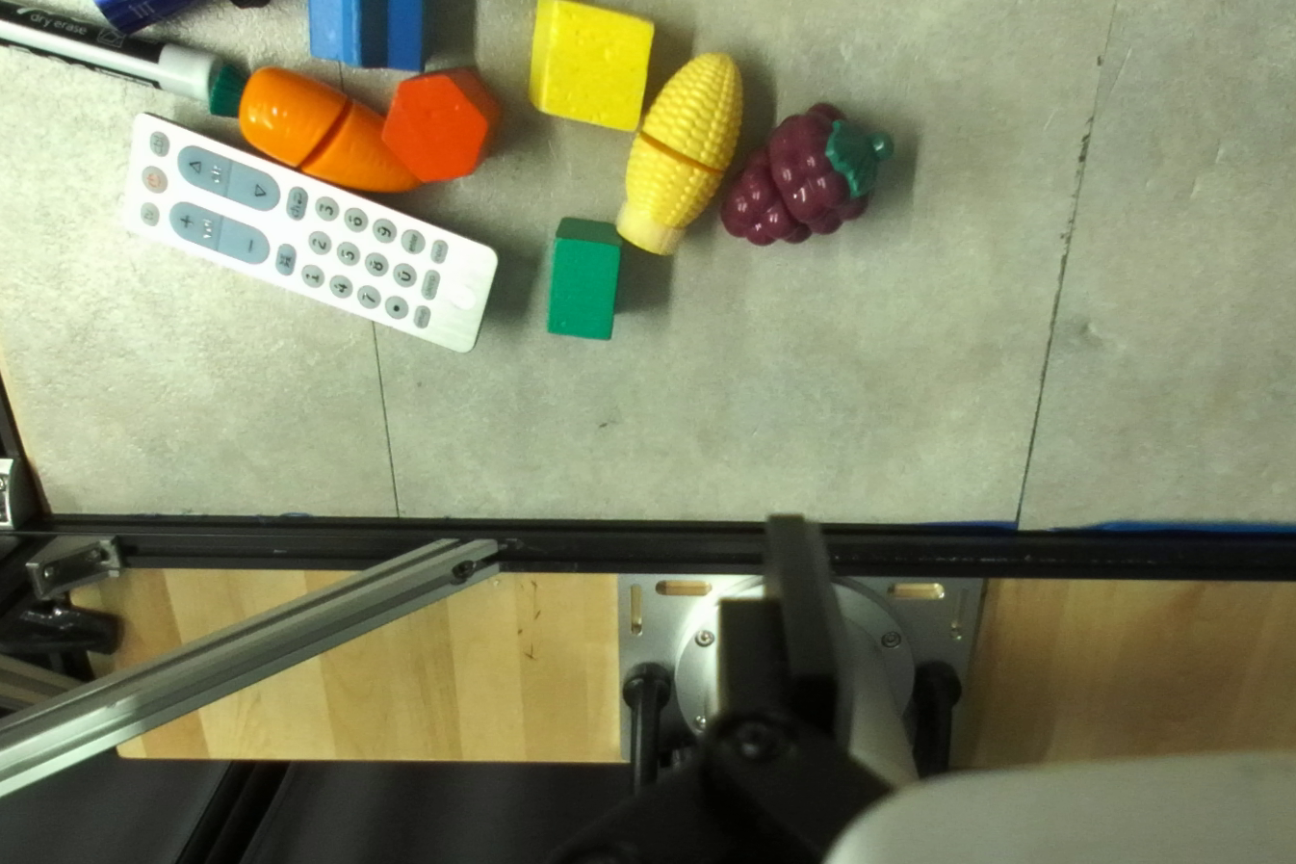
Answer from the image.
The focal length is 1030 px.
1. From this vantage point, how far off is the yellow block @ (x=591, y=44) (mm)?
382 mm.
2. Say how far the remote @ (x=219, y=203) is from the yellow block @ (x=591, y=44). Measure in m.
0.165 m.
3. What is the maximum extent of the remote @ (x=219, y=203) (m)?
0.149 m.
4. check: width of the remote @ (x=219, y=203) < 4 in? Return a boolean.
True
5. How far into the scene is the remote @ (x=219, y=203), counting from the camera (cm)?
41.7 cm.
